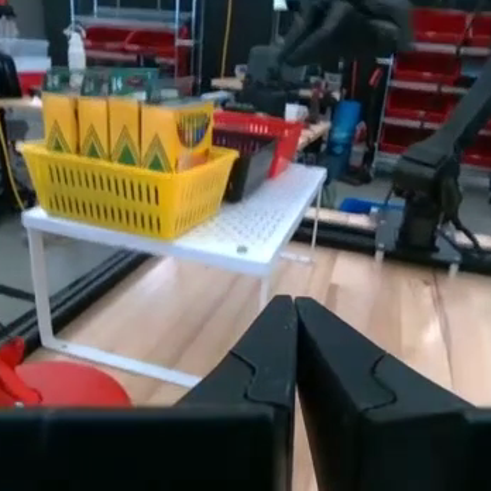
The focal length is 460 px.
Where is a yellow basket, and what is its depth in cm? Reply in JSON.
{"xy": [138, 201], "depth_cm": 34.3}
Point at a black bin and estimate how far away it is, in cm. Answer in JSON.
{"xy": [251, 172], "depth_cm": 44.8}
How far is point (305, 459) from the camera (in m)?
0.34
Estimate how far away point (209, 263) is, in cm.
35.0
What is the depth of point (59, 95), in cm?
35.7
